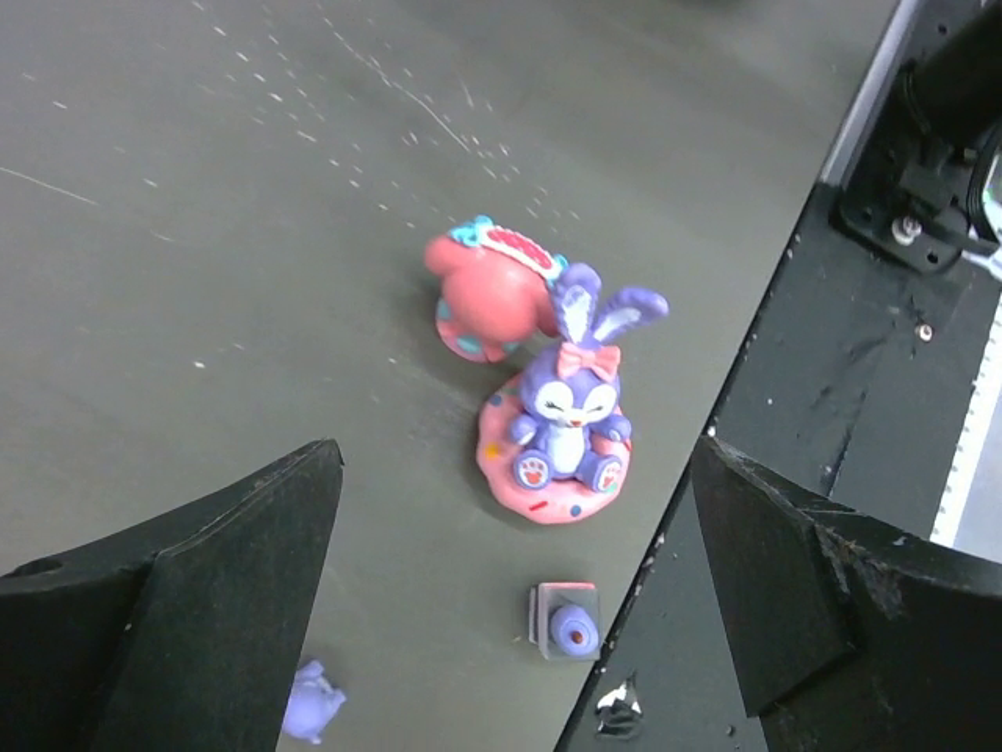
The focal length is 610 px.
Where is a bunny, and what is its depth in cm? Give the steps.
Position in the image: (569, 387)
Edges: (554, 478), (608, 299)
Size in pixels = sqrt((608 - 554)^2 + (478 - 299)^2) = 187 px
True size: about 7.0 cm
Distance = focal length * true size / size in pixels = 610 * 7.0 / 187 = 22.8 cm
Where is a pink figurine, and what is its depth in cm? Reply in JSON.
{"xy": [495, 273], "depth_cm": 21.1}
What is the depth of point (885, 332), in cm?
29.9
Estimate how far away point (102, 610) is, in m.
0.067
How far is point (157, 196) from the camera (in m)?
0.244
